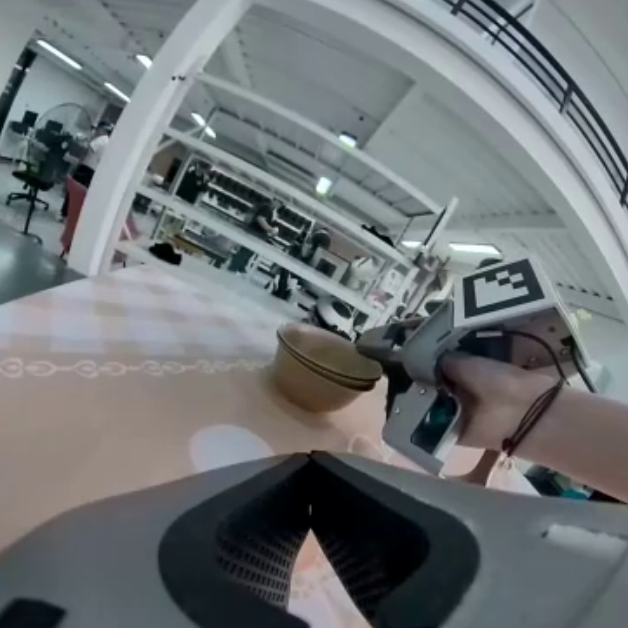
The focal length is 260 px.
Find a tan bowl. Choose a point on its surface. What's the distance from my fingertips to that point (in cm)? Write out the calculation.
Where the fingertips would meet: pixel (327, 439), depth ≈ 11.0 cm
Tan bowl: pixel (300, 383), depth ≈ 23.2 cm
Ahead = object depth − fingertip depth = 23.2 − 11.0 = 12.2 cm
Right of the fingertips ≈ -1.7 cm
Down from the fingertips ≈ 0.5 cm
Total distance = √(ahead² + right² + down²) = √(12.2² + (-1.7)² + 0.5²) = 12.3 cm
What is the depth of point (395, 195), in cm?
185.8
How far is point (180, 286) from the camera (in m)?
0.378
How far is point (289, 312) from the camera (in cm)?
213.2
